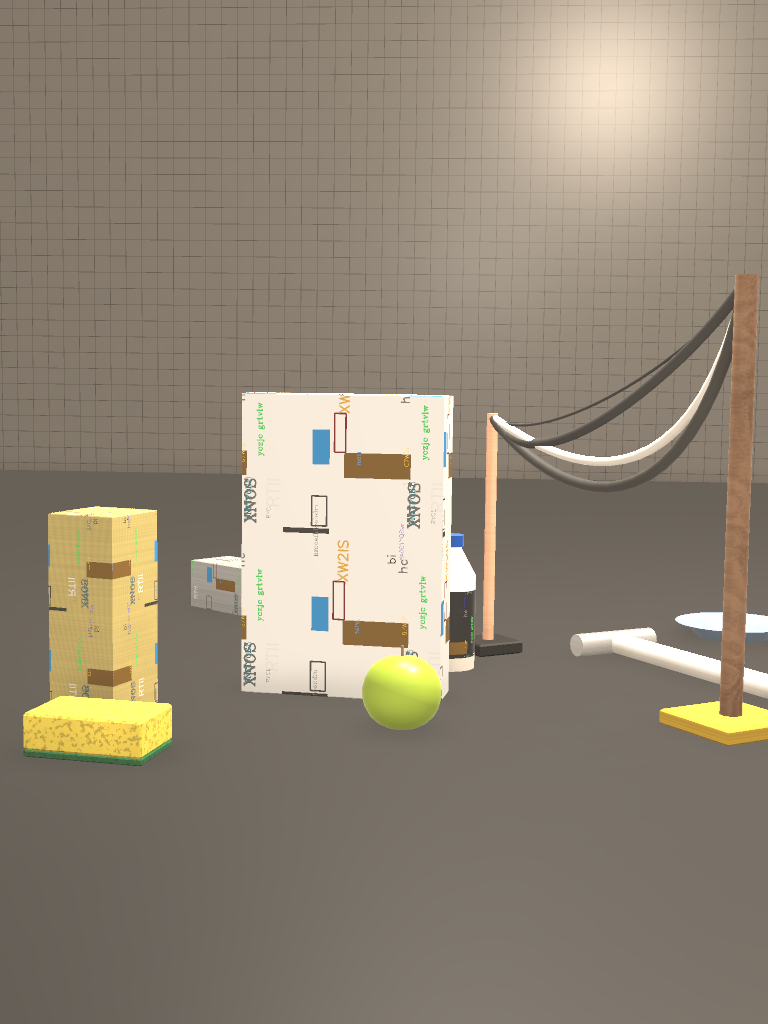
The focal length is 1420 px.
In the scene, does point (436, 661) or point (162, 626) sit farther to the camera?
point (162, 626)

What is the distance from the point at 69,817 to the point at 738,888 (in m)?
0.49

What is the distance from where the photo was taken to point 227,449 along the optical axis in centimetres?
458.1

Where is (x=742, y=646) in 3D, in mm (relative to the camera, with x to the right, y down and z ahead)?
(340, 128, 1347)

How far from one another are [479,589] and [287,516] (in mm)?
799

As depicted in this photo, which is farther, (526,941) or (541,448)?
(541,448)

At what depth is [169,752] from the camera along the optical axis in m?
1.26

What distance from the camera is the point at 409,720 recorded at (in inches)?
51.99

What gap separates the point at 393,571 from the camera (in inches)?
57.12

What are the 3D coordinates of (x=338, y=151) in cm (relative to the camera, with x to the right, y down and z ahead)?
(-14.3, -113.4, 446.2)

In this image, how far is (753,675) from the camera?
1500 millimetres

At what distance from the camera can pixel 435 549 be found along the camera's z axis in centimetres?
144.0

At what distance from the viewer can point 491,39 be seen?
4394 millimetres

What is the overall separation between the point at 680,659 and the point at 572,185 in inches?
120.78

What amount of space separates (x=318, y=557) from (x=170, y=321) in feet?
10.55

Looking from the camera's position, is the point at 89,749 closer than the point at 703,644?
Yes

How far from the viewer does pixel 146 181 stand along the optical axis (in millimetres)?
4515
